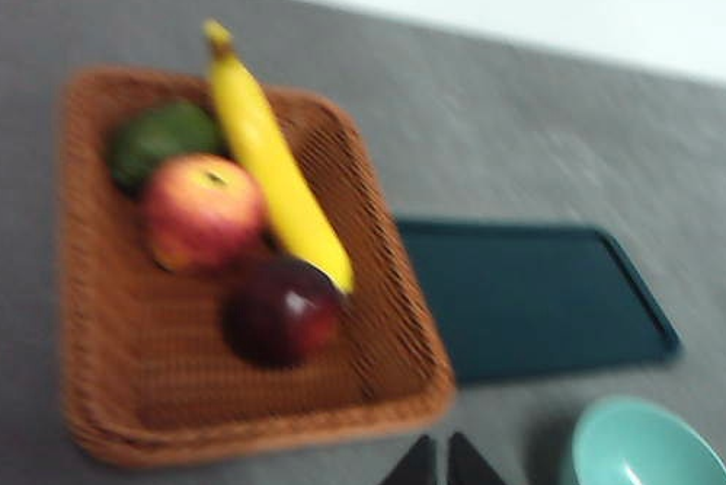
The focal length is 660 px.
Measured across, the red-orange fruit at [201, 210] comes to 6.7 cm.
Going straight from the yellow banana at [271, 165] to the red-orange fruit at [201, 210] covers 7.8 cm.
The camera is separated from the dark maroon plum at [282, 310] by 36.3 cm.
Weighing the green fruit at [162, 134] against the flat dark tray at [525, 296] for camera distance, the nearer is the green fruit.
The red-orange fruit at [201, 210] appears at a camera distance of 37.6 cm.
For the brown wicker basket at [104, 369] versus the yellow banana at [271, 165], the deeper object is the yellow banana.
